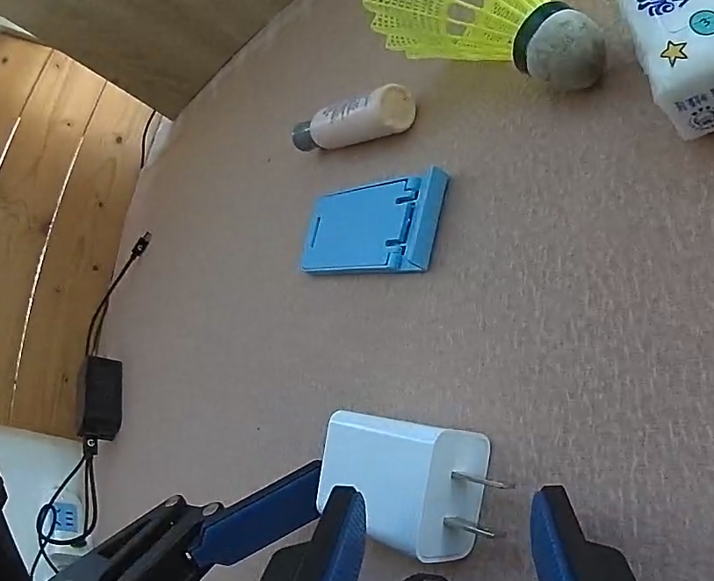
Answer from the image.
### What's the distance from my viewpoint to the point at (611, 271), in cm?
about 12.8 centimeters

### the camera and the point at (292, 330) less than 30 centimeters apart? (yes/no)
yes

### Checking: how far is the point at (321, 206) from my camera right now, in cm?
about 23.8 centimeters

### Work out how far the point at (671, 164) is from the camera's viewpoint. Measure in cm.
about 12.2 centimeters

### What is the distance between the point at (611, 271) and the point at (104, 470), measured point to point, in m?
about 0.479 meters

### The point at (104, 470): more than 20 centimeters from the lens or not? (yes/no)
yes

